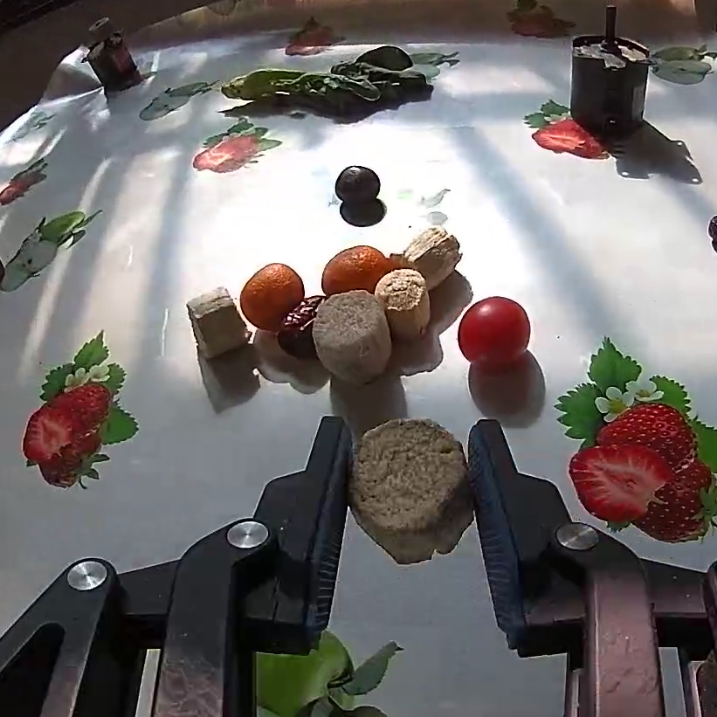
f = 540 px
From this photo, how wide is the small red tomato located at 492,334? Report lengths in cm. 2.9 cm or so.
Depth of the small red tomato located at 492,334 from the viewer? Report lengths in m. Roughly 0.208 m from the viewpoint.
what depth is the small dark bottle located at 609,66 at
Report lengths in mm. Roughly 322 mm.
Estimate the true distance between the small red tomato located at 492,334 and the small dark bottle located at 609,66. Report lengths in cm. 23.0 cm or so.
